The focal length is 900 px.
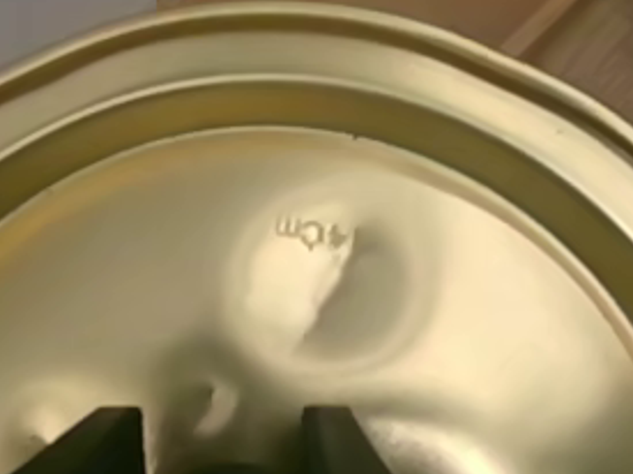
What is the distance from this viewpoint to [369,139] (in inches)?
5.62

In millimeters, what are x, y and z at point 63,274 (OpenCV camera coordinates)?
(-40, 6, 143)

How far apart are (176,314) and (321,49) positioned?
4.7 cm

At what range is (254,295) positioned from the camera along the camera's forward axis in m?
0.141

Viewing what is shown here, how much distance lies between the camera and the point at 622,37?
346 mm

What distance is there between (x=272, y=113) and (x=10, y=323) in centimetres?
5.4

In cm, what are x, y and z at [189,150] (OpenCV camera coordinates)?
(-2.0, -1.4, 14.4)

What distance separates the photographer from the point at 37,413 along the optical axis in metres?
0.140

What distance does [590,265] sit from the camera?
0.452 feet

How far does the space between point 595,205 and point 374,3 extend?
0.269 m

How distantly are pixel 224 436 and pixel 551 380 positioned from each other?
50 millimetres

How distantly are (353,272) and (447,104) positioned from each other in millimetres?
30

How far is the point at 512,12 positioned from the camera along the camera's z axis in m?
0.368

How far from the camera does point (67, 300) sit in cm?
14.3

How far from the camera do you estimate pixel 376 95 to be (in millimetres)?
137

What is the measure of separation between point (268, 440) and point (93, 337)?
32mm

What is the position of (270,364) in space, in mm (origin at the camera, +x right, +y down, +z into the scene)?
(-7, 20, 140)

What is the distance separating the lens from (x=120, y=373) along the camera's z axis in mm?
141
